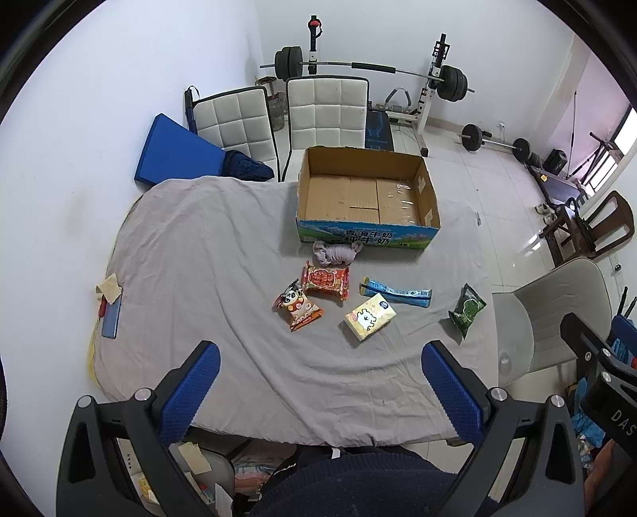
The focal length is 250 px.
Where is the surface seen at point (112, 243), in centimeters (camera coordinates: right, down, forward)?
(-66.1, -8.0, 57.2)

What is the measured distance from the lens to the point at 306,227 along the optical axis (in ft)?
1.73

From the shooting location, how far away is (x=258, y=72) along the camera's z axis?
158.3 cm

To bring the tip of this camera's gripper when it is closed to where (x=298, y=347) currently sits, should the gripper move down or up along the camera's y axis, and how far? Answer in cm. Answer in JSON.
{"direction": "down", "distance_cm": 12.5}

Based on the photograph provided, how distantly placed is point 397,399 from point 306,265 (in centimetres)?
34.6

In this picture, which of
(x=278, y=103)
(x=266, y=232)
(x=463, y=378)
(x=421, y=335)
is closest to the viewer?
(x=463, y=378)

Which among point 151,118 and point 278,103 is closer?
point 151,118

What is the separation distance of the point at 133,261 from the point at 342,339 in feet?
1.97

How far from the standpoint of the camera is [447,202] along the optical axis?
0.65 m

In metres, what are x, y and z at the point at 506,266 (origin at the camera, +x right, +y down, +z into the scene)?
(1.297, -0.011, 1.365)

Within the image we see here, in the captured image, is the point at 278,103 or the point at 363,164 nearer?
the point at 363,164

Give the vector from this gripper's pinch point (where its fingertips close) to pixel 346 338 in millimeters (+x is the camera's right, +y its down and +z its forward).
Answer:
(53, 109, 357)

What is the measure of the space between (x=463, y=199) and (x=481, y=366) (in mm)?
1558

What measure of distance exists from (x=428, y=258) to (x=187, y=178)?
0.91 metres

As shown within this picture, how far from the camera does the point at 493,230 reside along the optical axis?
149.1cm

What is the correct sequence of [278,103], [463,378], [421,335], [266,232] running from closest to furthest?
[463,378] < [421,335] < [266,232] < [278,103]

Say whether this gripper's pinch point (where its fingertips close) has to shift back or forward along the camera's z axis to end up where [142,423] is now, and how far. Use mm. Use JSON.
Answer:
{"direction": "back", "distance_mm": 79}

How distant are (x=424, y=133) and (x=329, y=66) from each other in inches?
43.19

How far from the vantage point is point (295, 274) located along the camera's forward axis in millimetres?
549

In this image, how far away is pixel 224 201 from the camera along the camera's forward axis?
0.64 metres

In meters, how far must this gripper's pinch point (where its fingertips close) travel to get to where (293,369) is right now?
0.37

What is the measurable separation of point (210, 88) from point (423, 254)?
1.36m

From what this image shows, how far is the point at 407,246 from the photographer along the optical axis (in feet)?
1.86

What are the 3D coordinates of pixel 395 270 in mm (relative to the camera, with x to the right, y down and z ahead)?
(174, 6, 554)

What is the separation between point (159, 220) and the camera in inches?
24.11

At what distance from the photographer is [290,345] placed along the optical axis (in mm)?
481

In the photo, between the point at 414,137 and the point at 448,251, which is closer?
the point at 448,251
